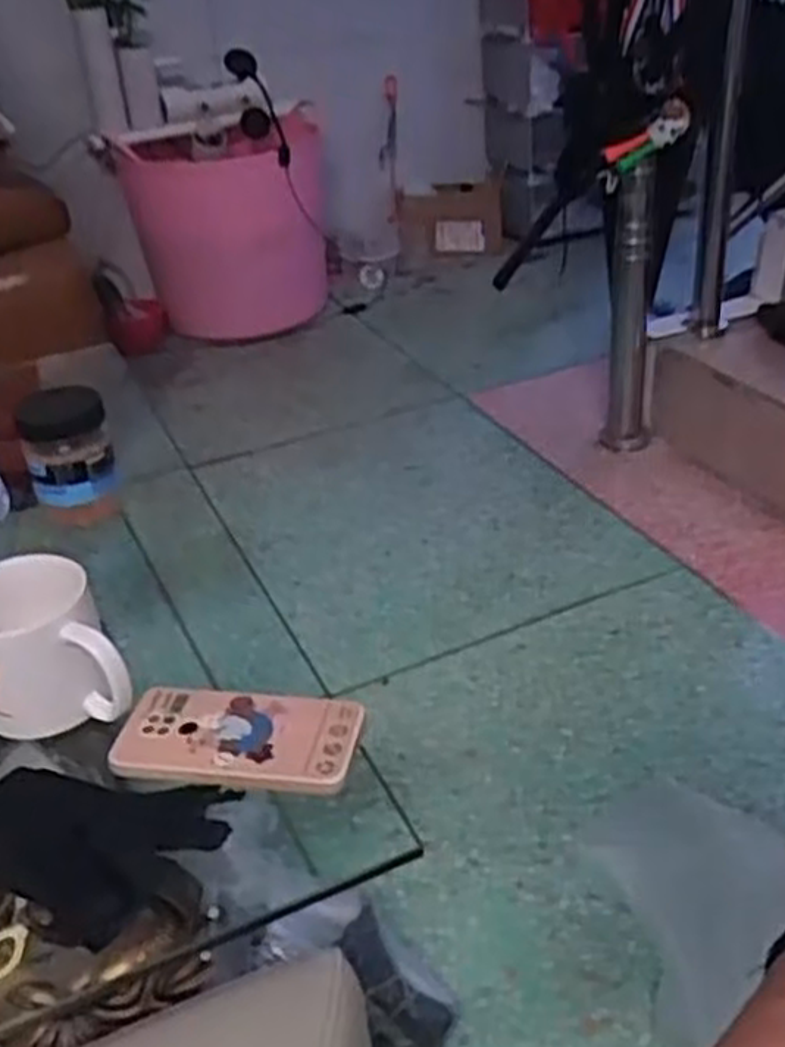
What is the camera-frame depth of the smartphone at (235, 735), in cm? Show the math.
Edge pixels: (118, 732), (356, 750)
Physical size parallel to the image plane ≈ 15.9 cm
Apparent size = √((356 - 118)² + (750 - 732)²) = 239 px
Focal length ≈ 1040 px
Depth = focal length · physical size / apparent size = 1040 · 15.9 / 239 = 69.2 cm
